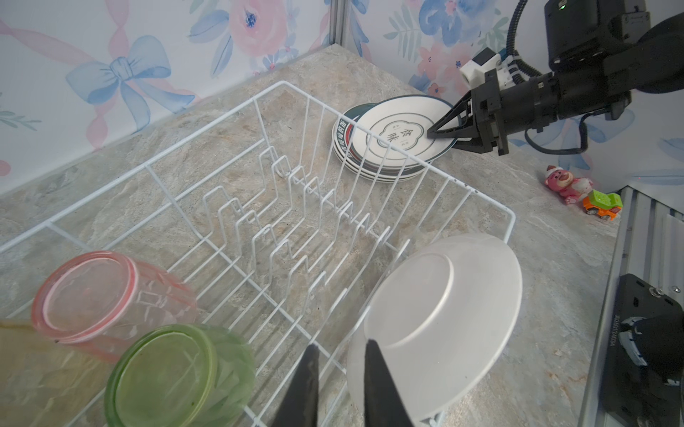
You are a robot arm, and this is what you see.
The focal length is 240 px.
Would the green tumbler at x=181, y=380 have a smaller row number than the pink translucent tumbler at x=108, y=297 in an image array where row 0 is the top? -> No
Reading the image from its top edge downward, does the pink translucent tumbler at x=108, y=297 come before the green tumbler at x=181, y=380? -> Yes
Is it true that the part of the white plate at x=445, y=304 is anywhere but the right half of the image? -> No
